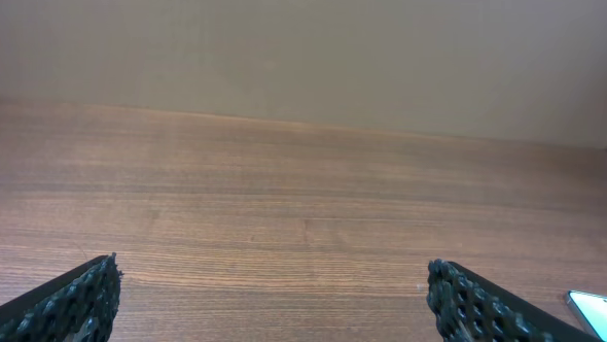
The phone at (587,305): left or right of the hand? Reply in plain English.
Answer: Relative to the gripper, the phone at (587,305) is on the right.
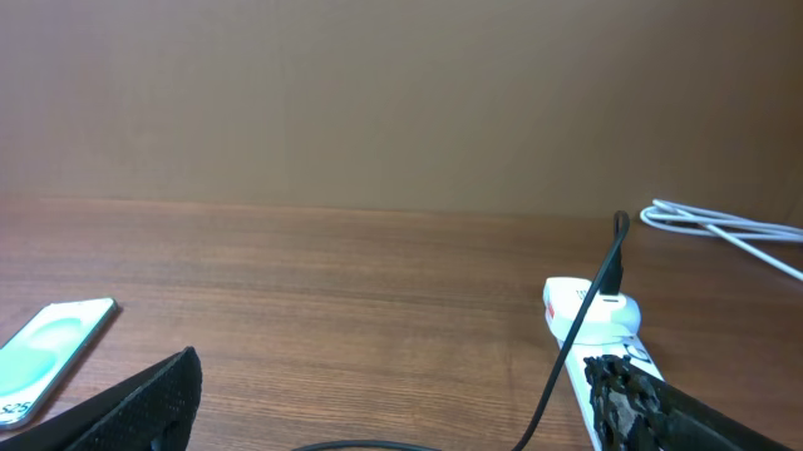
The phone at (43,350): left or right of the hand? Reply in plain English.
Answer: Relative to the gripper, the phone at (43,350) is on the left.
